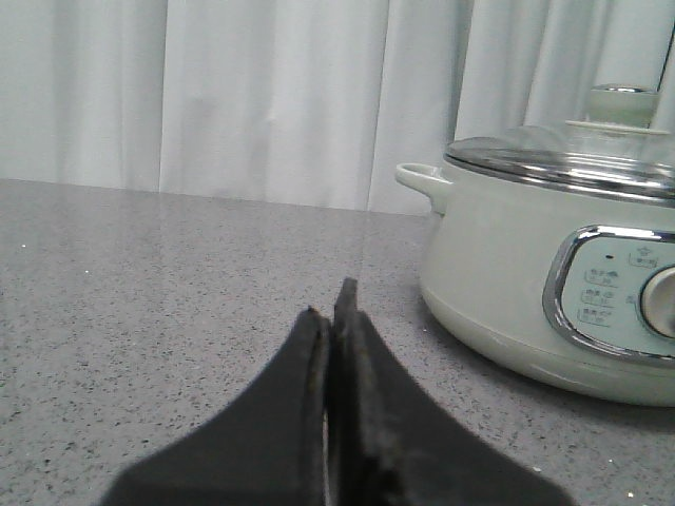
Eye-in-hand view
In camera coordinates, the point at (361, 64) has a depth of 73.5 cm.
From the viewpoint of this photo, the point at (419, 222) is 74.5 cm away.
In camera coordinates, the point at (482, 378) has a depth of 33.7 cm.
Between the point at (56, 387) and the point at (185, 318), the one that lies farther from the camera is the point at (185, 318).
The depth of the point at (188, 380) is 31.0 cm.
